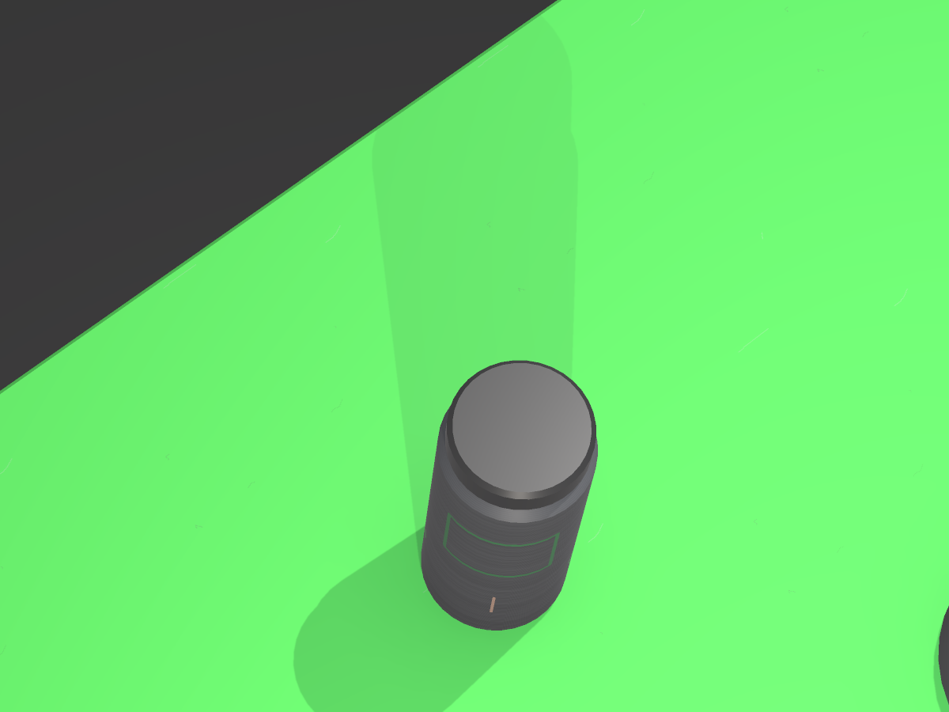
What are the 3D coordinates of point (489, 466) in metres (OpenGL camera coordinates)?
(0.005, -0.040, -1.154)

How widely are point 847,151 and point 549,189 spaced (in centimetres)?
13.3

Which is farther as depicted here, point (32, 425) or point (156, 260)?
point (156, 260)

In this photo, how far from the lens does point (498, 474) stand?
1.153 metres

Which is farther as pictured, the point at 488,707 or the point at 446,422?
the point at 488,707

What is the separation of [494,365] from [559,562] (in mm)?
103

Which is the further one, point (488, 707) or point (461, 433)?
point (488, 707)

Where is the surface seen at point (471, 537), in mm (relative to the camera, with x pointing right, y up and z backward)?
(-1, -68, -1194)

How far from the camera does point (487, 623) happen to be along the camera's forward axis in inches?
50.13

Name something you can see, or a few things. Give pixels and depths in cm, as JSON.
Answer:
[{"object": "jar", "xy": [508, 494], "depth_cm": 115.1}]

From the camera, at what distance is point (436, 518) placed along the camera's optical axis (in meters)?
1.217

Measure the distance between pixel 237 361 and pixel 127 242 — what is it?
3.461ft

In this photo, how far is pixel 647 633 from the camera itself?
1.292 m

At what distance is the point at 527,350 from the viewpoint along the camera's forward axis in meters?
1.338

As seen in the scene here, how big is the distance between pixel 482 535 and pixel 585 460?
5.6cm

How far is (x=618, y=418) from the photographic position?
4.359 ft

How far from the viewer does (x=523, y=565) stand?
121.1 centimetres

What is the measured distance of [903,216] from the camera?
137.5 centimetres
